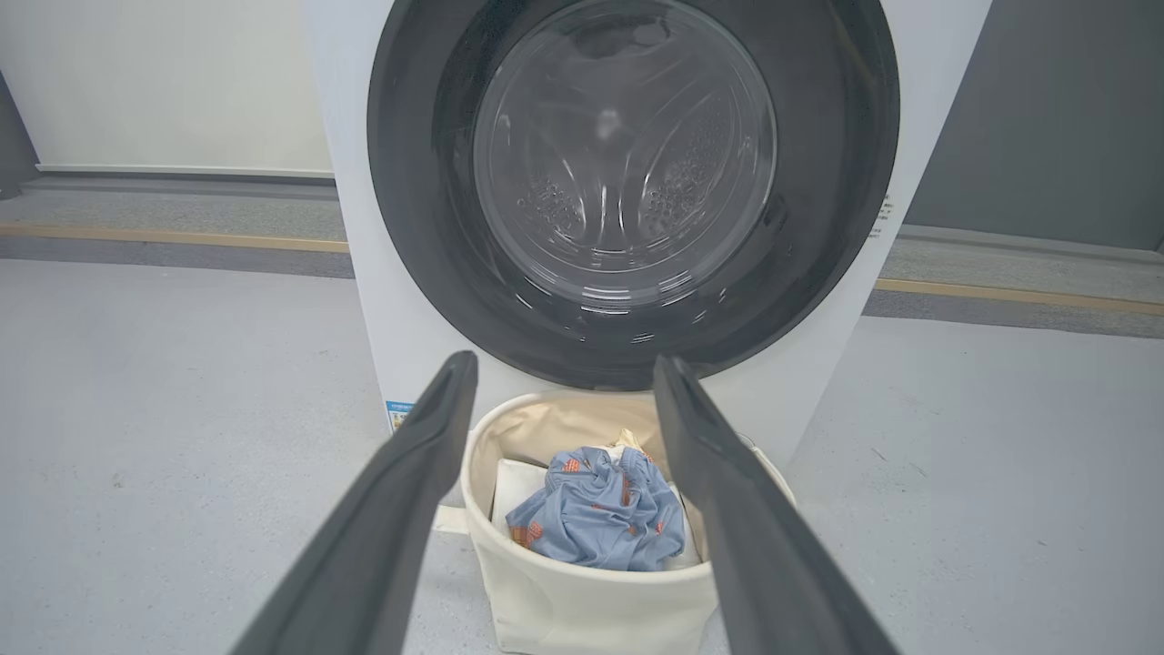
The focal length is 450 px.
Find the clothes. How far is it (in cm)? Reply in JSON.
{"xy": [595, 518], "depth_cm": 45.0}
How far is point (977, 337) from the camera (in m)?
1.127
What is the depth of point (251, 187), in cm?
144.6
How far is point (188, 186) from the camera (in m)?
1.451
